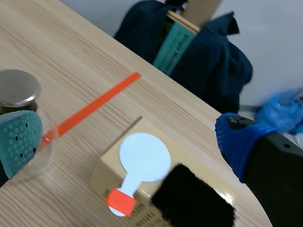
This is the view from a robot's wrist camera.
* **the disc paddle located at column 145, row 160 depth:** 27cm
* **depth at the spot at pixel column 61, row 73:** 45cm
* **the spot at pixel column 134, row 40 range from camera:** 62cm
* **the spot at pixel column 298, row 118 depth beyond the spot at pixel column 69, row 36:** 111cm
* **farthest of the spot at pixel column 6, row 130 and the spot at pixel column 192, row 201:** The spot at pixel column 192, row 201
